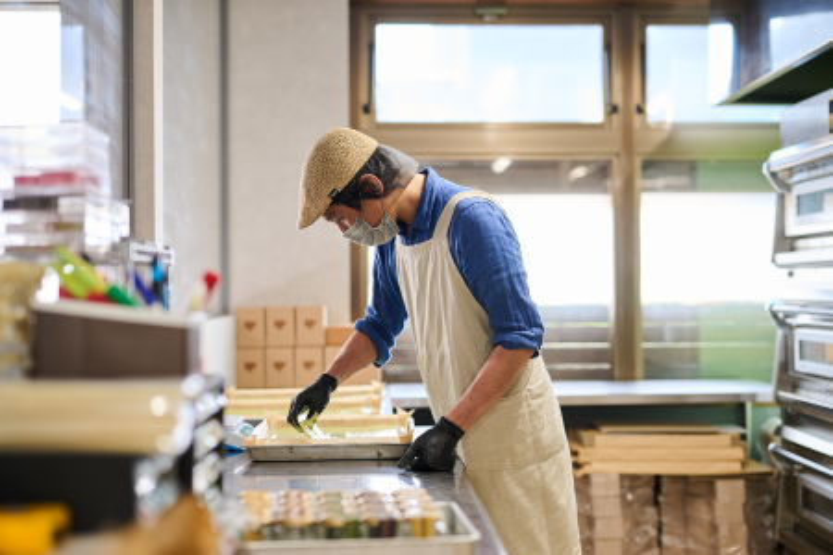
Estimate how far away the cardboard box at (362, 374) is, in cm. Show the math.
Opposite edges: (343, 382), (380, 373)
Physical span ≈ 17.6 cm
Apparent span = √((380 - 343)² + (382 - 373)²) = 38 px
Focal length ≈ 670 px
Distance = focal length · physical span / apparent span = 670 · 17.6 / 38 = 310.3 cm
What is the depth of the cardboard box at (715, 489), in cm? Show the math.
Opposite edges: (685, 488), (745, 491)
Physical span ≈ 26.9 cm
Apparent span = √((745 - 685)² + (491 - 488)²) = 60 px
Distance = focal length · physical span / apparent span = 670 · 26.9 / 60 = 300.4 cm
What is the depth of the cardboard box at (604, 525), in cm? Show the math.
Opposite edges: (579, 524), (624, 527)
Physical span ≈ 20.1 cm
Apparent span = √((624 - 579)² + (527 - 524)²) = 45 px
Distance = focal length · physical span / apparent span = 670 · 20.1 / 45 = 299.3 cm
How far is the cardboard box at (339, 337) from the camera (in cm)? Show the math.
Opposite edges: (325, 331), (353, 331)
Physical span ≈ 13.0 cm
Apparent span = 353 - 325 = 28 px
Distance = focal length · physical span / apparent span = 670 · 13.0 / 28 = 311.1 cm
